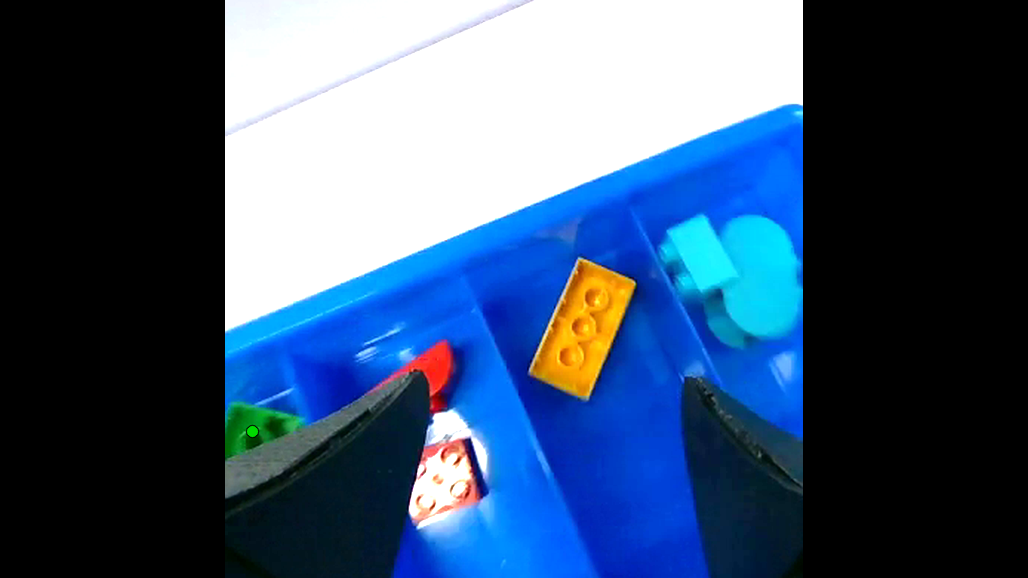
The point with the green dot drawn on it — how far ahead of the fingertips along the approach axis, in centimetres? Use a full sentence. Counting only the direction the gripper points, the point with the green dot drawn on it is ahead of the jaw tips by 4.7 centimetres.
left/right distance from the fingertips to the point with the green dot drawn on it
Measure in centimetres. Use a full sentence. Compared with the fingertips, the point with the green dot drawn on it sits off to the side by 14.6 centimetres to the left.
